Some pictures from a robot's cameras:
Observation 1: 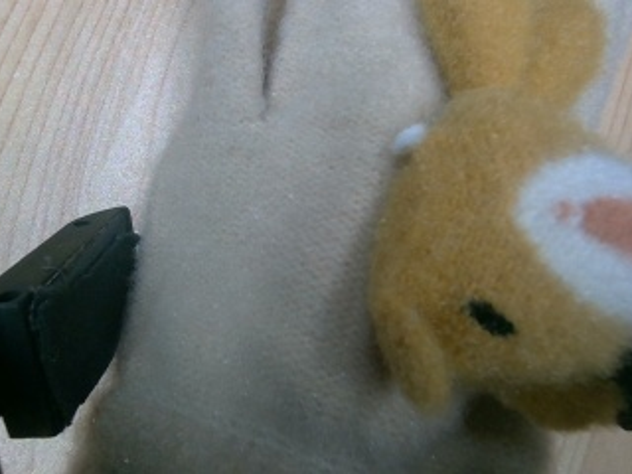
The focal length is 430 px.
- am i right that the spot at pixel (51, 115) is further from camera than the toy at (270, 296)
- Yes
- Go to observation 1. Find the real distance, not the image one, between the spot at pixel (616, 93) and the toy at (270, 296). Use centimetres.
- About 11.5 centimetres
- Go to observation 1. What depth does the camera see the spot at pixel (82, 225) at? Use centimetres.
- About 7.6 centimetres
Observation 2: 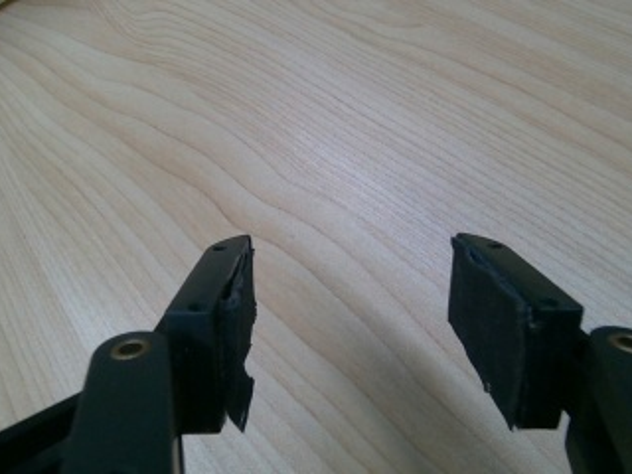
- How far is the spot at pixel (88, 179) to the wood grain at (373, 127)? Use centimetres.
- About 12.9 centimetres
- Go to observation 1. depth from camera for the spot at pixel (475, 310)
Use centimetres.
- About 4.3 centimetres
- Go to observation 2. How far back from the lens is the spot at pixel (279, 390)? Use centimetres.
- About 13.5 centimetres
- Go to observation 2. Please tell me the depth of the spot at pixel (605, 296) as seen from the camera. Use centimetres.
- About 13.1 centimetres
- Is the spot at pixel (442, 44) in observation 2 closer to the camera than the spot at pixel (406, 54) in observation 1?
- No
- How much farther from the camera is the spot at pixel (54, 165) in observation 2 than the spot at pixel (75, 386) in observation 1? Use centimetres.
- 14.2 centimetres
